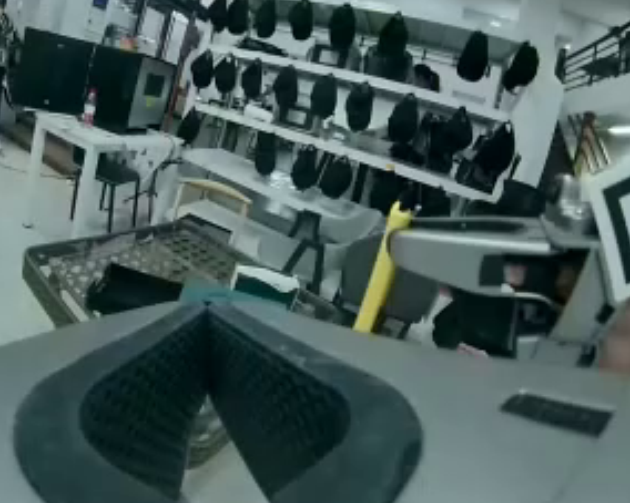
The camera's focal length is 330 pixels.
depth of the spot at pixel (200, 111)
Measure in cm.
199.3 cm
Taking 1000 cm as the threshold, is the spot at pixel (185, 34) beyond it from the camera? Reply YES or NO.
NO
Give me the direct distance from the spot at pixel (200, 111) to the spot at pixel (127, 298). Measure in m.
1.699 m
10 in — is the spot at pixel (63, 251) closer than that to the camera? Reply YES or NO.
NO
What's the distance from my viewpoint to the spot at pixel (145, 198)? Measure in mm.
2529 mm
